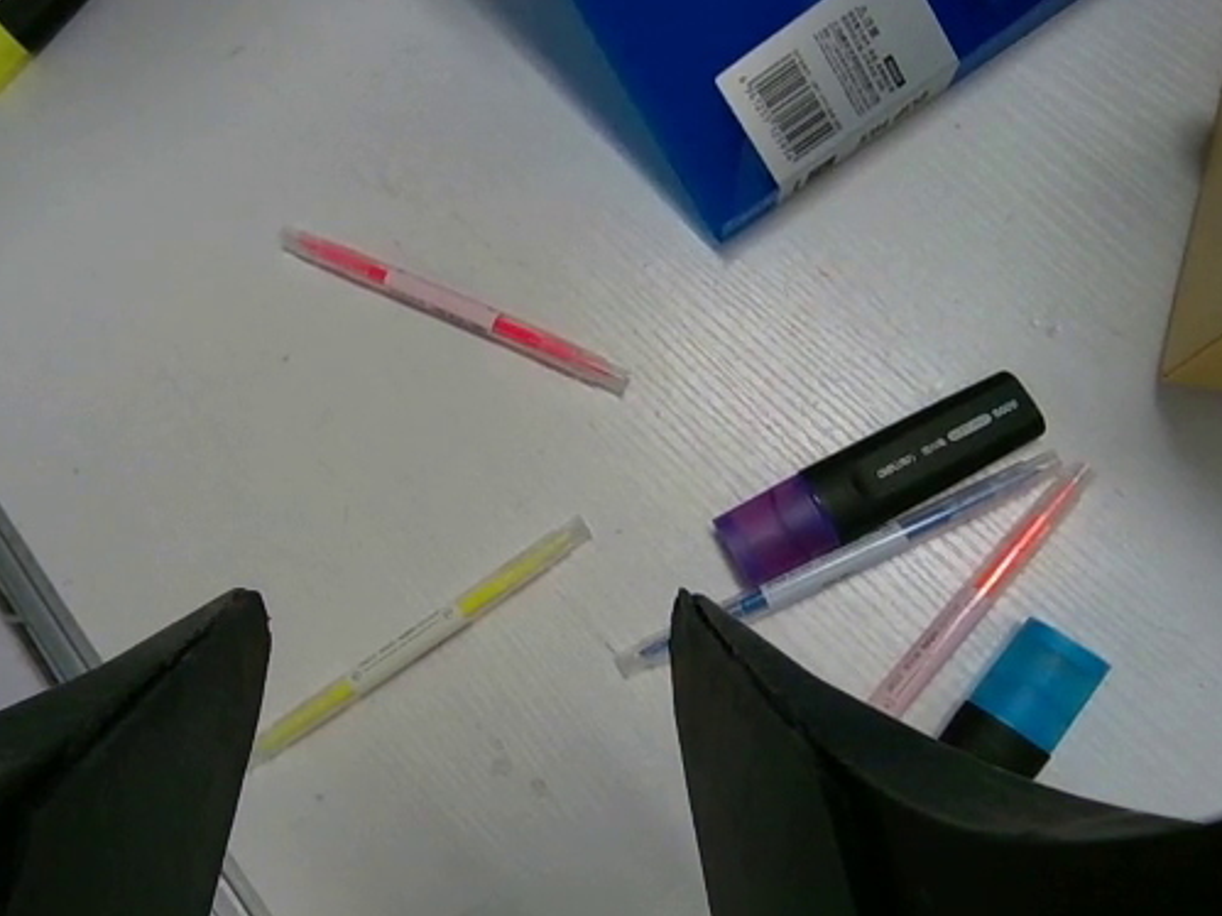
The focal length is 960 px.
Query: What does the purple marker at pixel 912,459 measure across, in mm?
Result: Around 25 millimetres across.
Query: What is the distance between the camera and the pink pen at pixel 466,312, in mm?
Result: It's about 358 millimetres away.
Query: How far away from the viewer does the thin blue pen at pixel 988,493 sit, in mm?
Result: Looks like 303 millimetres.
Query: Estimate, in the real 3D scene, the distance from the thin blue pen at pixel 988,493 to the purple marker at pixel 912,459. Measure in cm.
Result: ~2.8 centimetres
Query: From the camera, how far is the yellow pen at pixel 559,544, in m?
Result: Close to 0.338 metres.
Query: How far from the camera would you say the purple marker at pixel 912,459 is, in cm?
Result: The depth is 30.1 centimetres.
